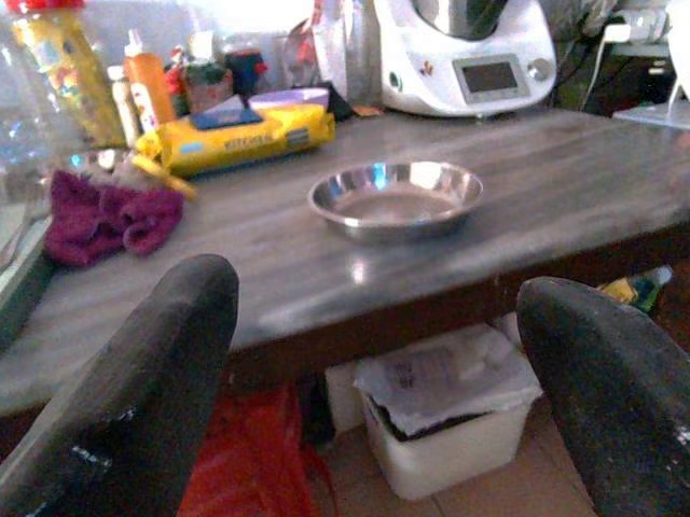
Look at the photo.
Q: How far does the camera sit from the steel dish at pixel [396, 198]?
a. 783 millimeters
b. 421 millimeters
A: b. 421 millimeters
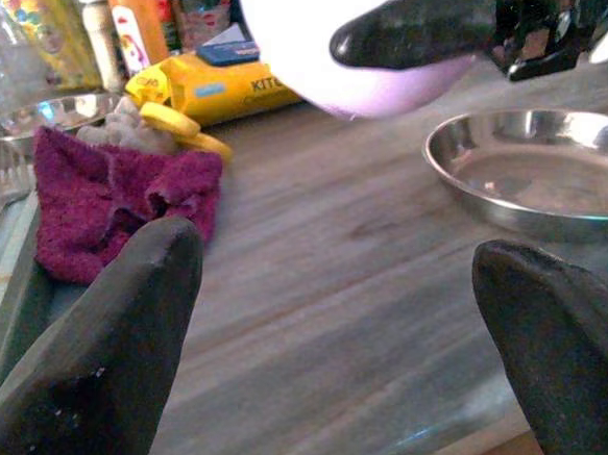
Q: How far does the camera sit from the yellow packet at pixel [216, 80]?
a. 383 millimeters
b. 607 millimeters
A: a. 383 millimeters
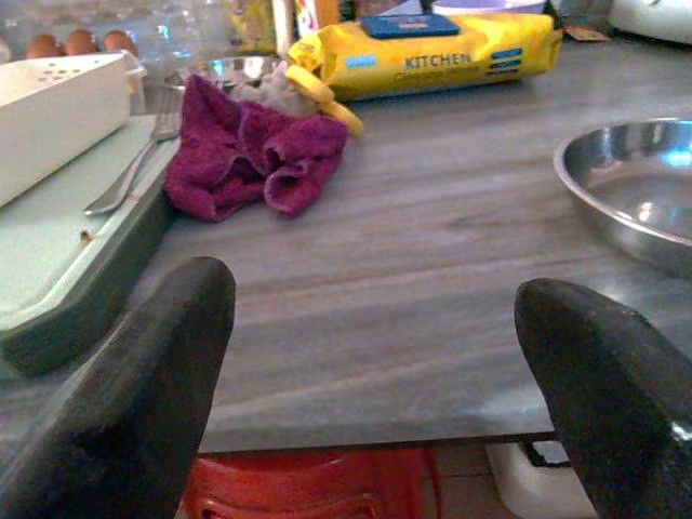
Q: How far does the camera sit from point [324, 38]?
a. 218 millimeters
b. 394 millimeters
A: b. 394 millimeters
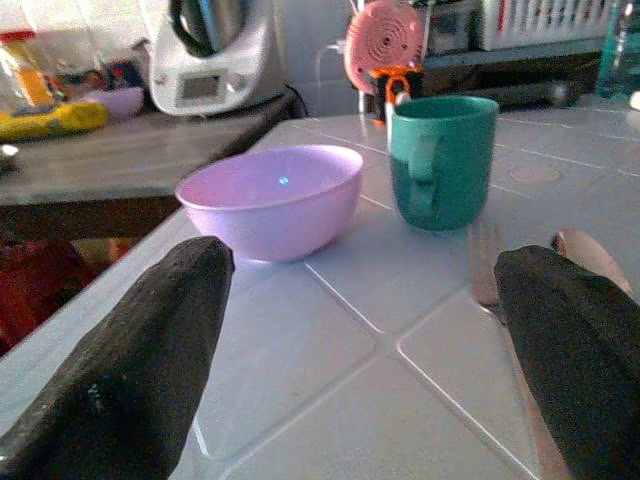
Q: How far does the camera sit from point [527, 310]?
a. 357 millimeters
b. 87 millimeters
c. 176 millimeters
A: b. 87 millimeters
